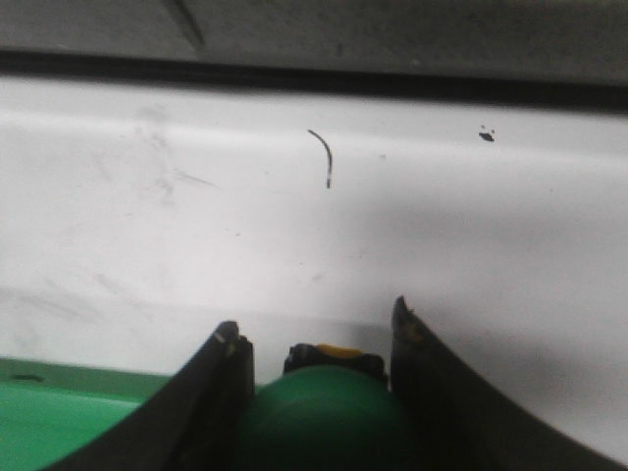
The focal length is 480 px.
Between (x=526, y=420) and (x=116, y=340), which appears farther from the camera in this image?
(x=116, y=340)

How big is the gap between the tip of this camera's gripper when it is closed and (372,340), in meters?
0.093

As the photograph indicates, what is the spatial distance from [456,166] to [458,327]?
69mm

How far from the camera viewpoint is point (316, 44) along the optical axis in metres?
0.162

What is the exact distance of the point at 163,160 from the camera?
21.5cm

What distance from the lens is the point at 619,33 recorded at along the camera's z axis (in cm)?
14.1

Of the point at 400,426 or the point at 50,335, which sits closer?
the point at 400,426

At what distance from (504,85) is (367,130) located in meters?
0.062

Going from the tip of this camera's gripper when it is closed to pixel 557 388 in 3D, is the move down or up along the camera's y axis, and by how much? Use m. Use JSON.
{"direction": "down", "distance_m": 0.036}

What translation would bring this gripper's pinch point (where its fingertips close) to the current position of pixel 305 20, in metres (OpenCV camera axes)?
(-0.005, -0.092, 0.026)

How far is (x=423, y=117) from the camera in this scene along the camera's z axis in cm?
21.2

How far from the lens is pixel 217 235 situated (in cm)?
21.2

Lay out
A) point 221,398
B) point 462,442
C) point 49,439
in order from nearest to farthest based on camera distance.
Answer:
1. point 462,442
2. point 221,398
3. point 49,439

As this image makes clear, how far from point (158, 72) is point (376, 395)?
0.179 metres

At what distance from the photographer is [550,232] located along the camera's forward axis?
20.7 centimetres

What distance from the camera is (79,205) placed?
0.215 metres

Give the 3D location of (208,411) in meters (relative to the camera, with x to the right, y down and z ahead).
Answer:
(-0.017, 0.031, 0.082)

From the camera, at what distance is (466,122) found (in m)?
0.211

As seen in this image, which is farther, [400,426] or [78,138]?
[78,138]

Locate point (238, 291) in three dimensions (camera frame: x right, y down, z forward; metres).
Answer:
(-0.031, 0.029, 0.209)

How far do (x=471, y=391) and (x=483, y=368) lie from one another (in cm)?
13.8

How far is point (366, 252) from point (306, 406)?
0.397 ft

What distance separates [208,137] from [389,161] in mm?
81

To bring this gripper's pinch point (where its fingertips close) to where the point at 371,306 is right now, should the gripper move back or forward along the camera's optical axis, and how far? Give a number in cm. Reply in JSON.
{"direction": "forward", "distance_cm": 9.0}

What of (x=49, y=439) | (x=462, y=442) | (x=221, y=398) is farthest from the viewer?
(x=49, y=439)

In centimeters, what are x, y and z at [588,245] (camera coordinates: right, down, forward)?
(11.7, 0.9, 20.6)

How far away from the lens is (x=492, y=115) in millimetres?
211
